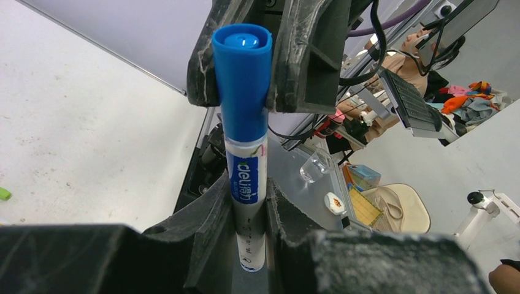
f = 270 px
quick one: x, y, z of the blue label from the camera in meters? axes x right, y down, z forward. (-0.005, 0.006, 0.090)
